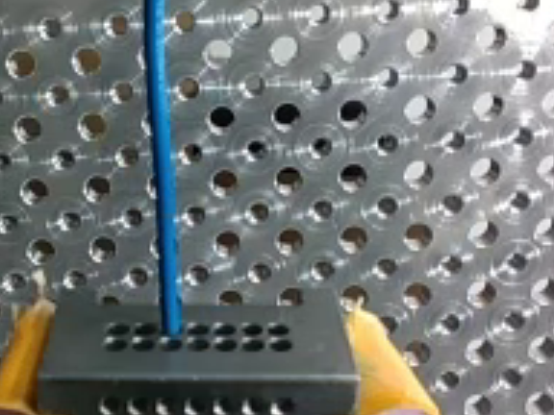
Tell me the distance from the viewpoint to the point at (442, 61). It's roughly 26.6 cm from the lens.
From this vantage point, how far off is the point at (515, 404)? Maybe 29.8 cm.
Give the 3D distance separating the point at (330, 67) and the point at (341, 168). It's about 3.1 cm.
